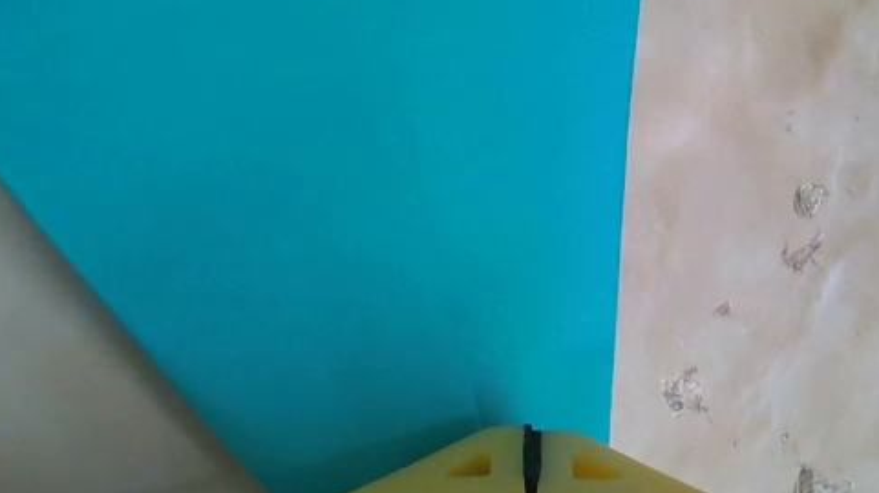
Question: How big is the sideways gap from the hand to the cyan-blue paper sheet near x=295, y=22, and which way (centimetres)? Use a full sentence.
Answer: The left/right displacement of the cyan-blue paper sheet near x=295, y=22 relative to the tool tip is 2.6 centimetres to the left.

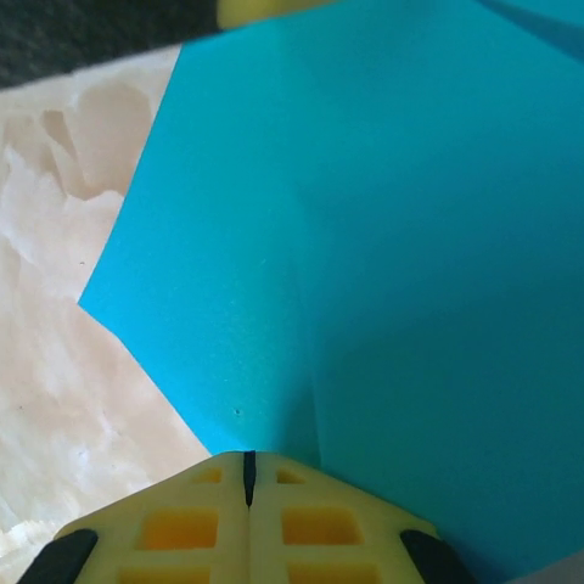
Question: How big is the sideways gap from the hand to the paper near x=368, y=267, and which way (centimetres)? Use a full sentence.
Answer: The left/right displacement of the paper near x=368, y=267 relative to the tool tip is 1.9 centimetres to the right.

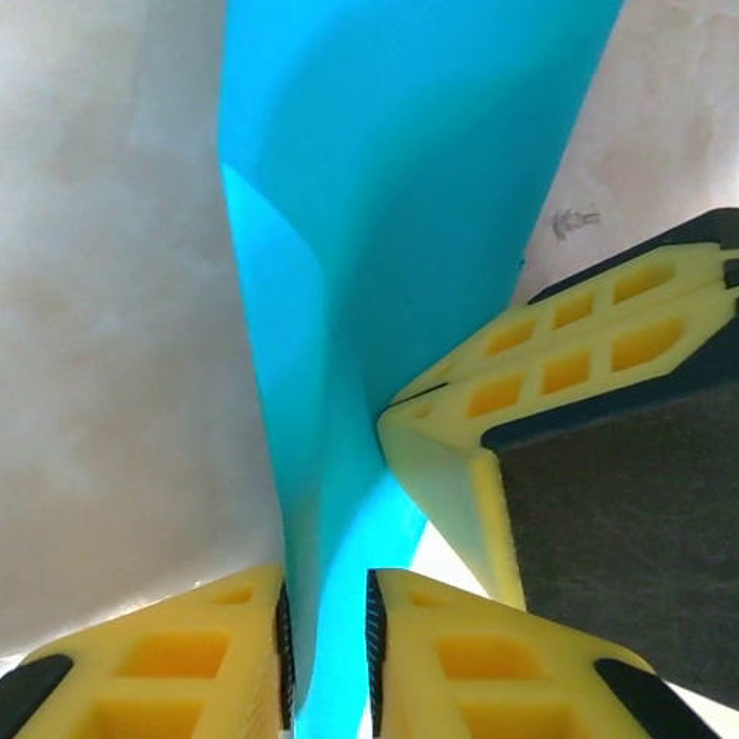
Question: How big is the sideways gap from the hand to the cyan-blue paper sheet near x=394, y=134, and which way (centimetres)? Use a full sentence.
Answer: The left/right displacement of the cyan-blue paper sheet near x=394, y=134 relative to the tool tip is 1.1 centimetres to the right.

